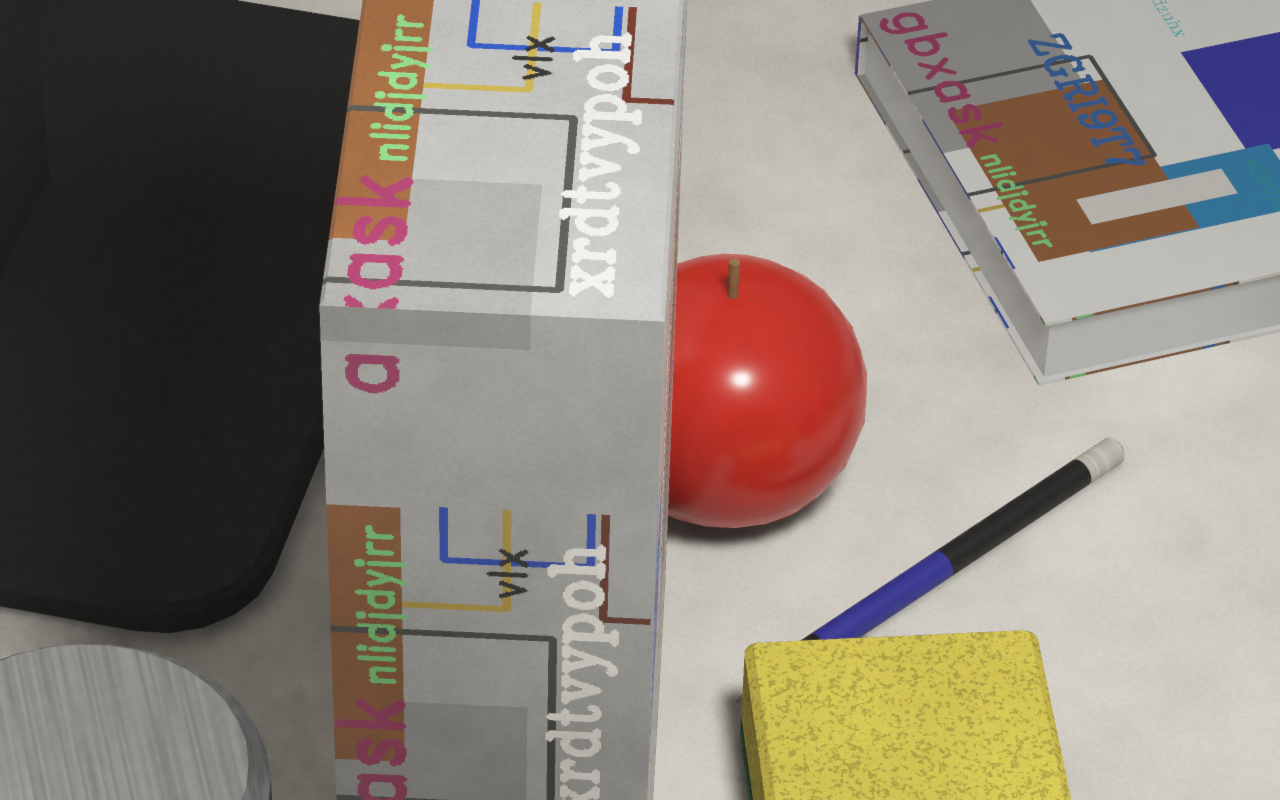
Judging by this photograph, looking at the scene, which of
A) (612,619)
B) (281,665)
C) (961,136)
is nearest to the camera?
(612,619)

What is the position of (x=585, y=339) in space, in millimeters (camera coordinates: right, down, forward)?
(-10, -11, 798)

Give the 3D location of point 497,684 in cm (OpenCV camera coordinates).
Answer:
(-2.7, 5.4, 85.9)

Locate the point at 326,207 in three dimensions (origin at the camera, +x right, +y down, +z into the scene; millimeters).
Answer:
(-78, -48, 1137)

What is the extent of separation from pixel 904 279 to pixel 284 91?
168 mm

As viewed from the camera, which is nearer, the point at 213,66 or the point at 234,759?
the point at 234,759

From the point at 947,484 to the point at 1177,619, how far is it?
0.067 metres

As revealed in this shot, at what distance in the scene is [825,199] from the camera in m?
1.159

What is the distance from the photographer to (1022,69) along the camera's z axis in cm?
116.6

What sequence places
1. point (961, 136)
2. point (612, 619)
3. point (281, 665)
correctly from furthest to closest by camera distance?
1. point (961, 136)
2. point (281, 665)
3. point (612, 619)

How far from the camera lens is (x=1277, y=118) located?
1154 mm

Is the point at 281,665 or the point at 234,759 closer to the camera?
the point at 234,759

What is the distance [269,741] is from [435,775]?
149 mm

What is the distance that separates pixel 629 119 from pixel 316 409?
0.878 feet

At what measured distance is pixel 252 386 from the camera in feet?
3.573

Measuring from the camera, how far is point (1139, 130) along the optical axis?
1150 mm

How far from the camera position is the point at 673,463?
3.405ft

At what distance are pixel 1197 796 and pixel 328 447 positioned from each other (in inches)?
10.92

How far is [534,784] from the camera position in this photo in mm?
878

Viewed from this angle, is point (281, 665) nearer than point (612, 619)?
No

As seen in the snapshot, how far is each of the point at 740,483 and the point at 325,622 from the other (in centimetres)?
10.1

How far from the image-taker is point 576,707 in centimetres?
86.3

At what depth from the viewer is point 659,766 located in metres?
1.017
